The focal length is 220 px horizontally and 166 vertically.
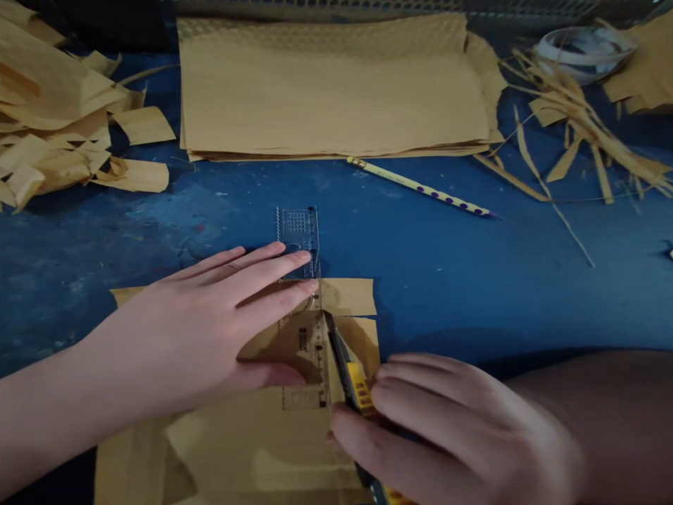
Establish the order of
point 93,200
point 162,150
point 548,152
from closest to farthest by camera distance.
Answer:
point 93,200, point 162,150, point 548,152

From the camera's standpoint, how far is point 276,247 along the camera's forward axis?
0.17 m

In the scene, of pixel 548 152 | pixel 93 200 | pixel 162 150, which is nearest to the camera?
pixel 93 200

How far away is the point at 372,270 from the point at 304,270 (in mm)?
58

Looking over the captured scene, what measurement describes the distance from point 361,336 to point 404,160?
214 mm

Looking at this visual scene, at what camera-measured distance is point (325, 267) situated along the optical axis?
18.8 centimetres

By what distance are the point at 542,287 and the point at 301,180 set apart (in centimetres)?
25.3

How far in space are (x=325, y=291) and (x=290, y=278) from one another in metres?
0.03

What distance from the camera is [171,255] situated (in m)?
0.15

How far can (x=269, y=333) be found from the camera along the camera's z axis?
16.3cm

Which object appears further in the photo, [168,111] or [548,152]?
[548,152]

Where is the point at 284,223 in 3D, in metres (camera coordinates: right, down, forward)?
(-0.045, -0.033, 0.186)

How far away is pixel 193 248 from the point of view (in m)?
0.16

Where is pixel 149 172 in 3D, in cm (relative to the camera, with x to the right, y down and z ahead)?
(-15.3, -8.7, 15.7)

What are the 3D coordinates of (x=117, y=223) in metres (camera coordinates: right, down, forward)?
(-0.177, -0.031, 0.149)

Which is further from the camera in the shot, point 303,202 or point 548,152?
point 548,152

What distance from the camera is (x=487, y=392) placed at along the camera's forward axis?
122mm

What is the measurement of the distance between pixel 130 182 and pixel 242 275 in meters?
0.15

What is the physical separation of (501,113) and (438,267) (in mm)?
242

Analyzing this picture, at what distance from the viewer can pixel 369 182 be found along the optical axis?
220mm

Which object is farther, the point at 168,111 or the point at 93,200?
the point at 168,111

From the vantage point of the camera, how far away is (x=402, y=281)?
20.4cm

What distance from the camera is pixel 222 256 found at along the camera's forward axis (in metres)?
0.16
